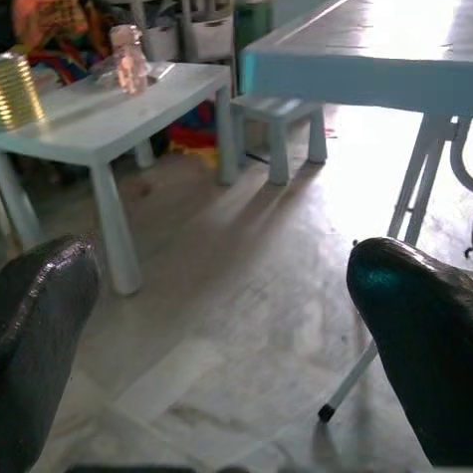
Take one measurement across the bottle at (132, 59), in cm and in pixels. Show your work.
Physical size ~ 8.9 cm
Edge pixels: (115, 62), (145, 57)
Size in the image = sqrt((145 - 115)**2 + (62 - 57)**2) = 30 px
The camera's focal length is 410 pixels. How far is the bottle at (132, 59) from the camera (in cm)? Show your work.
Depth = focal length * physical size / size in the image = 410 * 8.9 / 30 = 121.6 cm
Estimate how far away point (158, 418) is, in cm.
86.4
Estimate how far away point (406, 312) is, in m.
0.080
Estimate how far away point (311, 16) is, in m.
0.509
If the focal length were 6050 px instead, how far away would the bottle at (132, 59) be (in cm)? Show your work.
Depth = focal length * physical size / size in the image = 6050 * 8.9 / 30 = 1794.8 cm
